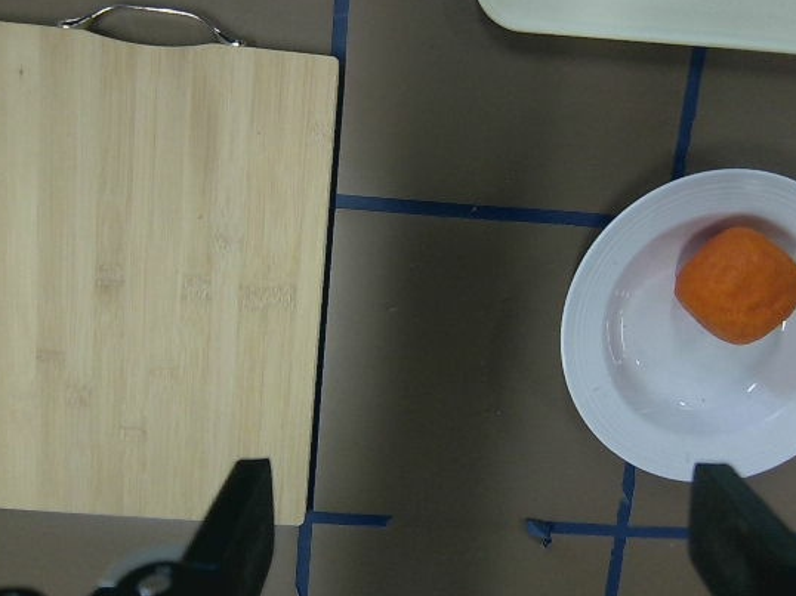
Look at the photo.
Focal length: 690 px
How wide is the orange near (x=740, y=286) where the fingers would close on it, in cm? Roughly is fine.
7

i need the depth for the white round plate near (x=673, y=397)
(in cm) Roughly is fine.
50

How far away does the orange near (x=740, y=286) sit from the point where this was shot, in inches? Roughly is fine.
18

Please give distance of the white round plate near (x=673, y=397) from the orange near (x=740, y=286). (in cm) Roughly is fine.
10

